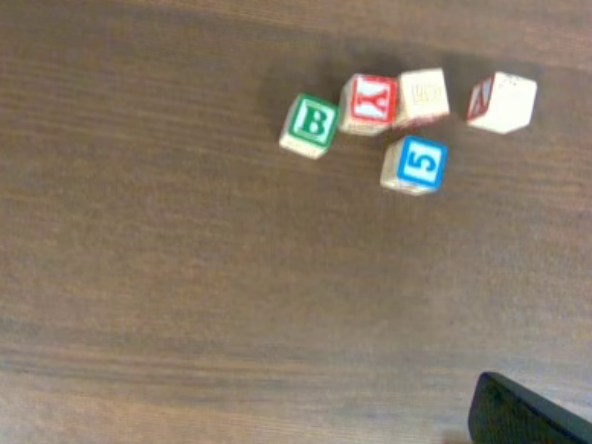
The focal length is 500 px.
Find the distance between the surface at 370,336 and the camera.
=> 36.2cm
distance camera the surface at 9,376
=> 31.2cm
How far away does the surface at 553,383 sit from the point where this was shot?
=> 38.7cm
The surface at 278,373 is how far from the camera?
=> 34.8cm
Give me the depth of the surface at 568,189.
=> 39.9cm
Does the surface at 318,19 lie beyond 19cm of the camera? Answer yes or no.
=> Yes
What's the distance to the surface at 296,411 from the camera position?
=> 34.9cm
